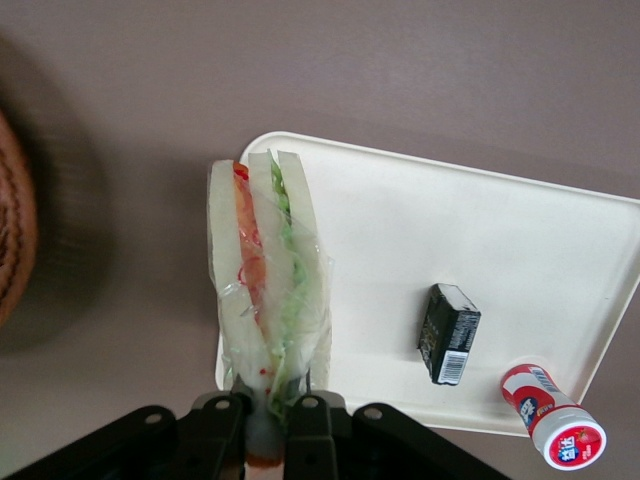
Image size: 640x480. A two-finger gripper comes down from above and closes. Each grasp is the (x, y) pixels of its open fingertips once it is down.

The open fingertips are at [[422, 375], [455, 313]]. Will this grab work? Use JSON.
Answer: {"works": false, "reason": "finger_hits_object"}

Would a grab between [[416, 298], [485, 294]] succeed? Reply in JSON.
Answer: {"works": true}

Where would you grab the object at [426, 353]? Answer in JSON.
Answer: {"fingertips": [[402, 341], [487, 313]]}

